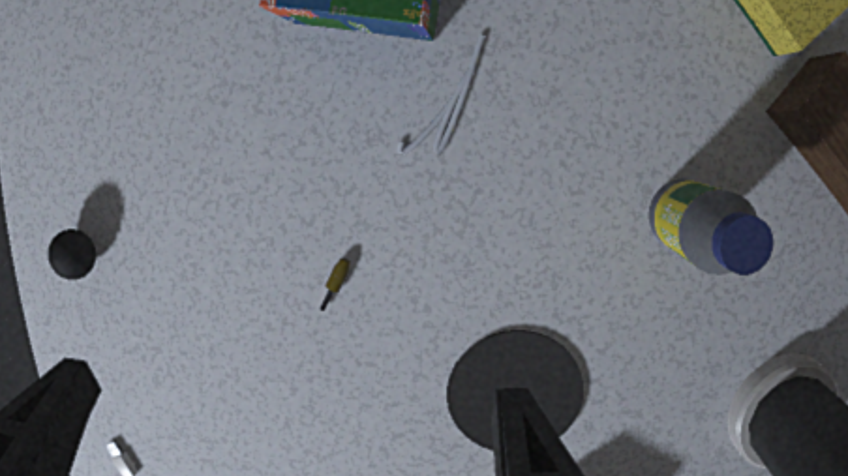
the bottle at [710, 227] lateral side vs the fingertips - Right.
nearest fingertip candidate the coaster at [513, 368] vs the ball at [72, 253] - The coaster.
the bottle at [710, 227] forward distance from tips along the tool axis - 6.7 inches.
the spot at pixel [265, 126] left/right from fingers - Left by 3.5 inches.
